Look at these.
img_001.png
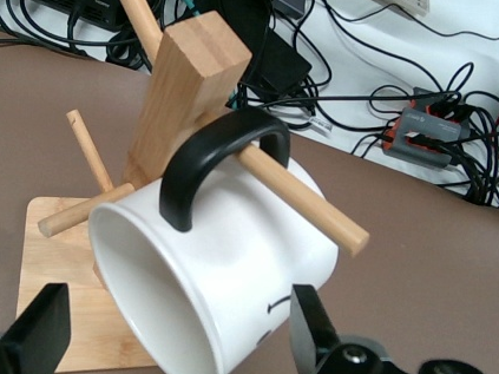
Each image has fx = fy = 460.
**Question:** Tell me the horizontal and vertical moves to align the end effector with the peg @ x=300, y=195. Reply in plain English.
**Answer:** Before approaching the peg @ x=300, y=195, the arm must first move 4.3 cm to the right and 4.3 cm up.

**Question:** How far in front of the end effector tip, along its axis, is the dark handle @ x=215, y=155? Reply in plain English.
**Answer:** The dark handle @ x=215, y=155 lies ahead of the gripper tips, along the gripper axis, by 0.7 cm.

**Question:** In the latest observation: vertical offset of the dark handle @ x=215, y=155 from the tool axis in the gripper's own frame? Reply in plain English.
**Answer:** The gripper-frame vertical offset from the gripper line to the dark handle @ x=215, y=155 comes out to 5.7 cm up.

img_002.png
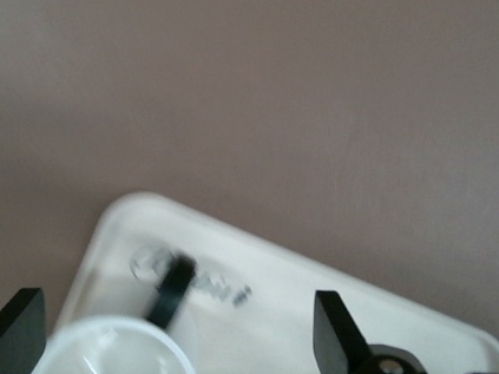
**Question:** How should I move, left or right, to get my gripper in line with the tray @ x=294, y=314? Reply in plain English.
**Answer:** Relative to the end effector, the tray @ x=294, y=314 falls on the right.

